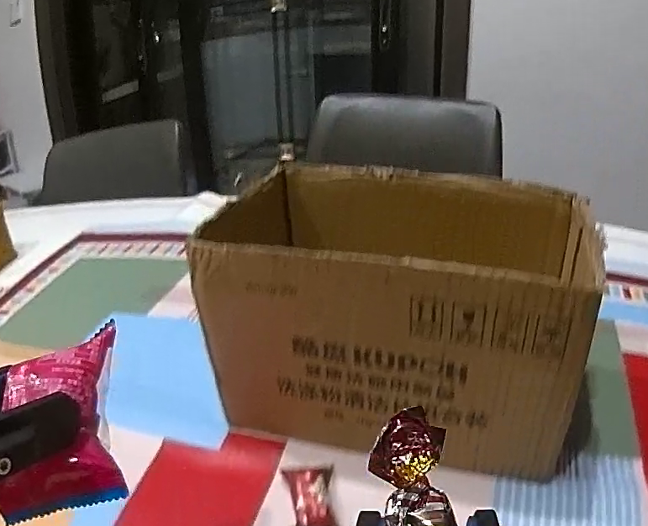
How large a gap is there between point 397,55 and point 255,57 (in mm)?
462

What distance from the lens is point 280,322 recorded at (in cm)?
29.5

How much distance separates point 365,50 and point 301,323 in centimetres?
137.2

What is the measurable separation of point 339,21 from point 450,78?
15.72 inches

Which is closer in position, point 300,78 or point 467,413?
point 467,413

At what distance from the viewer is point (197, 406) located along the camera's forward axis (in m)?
0.391

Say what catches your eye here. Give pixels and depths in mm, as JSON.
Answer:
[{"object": "small red sachet", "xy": [313, 497], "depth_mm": 283}]

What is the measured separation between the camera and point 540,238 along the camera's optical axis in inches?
14.09

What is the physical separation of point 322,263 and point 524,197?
0.173 meters

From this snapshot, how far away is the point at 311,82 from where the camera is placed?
1.582m

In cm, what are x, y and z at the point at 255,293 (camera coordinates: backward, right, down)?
(-29.1, -3.9, 1.6)

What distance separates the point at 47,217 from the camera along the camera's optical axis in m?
0.914

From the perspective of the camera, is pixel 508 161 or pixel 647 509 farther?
pixel 508 161

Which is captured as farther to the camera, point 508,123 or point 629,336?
point 508,123

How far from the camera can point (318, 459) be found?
0.329 m

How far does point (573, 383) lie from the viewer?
24.2cm

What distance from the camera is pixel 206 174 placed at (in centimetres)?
186.1

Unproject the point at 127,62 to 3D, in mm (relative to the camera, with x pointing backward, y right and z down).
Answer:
(-2096, -897, -927)
